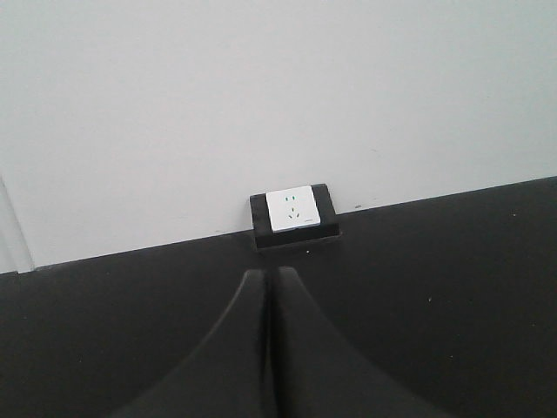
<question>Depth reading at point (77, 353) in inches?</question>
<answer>21.5</answer>
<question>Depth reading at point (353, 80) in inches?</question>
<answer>29.1</answer>
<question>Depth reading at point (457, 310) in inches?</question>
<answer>19.9</answer>
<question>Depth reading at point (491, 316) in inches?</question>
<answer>19.1</answer>
